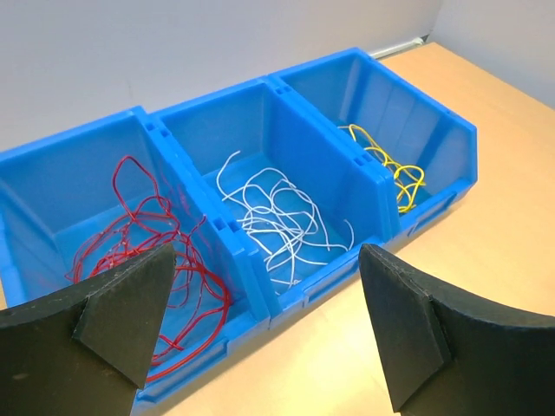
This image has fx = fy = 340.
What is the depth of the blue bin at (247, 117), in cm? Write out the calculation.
Actual size ≈ 24.6 cm
Opposite edges: (237, 85), (345, 277)
Size in the image = √((345 - 237)² + (277 - 85)²) = 220 px
Depth = focal length · actual size / size in the image = 340 · 24.6 / 220 = 38.0 cm
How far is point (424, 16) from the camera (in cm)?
70.8
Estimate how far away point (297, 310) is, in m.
0.325
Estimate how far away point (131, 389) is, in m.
0.108
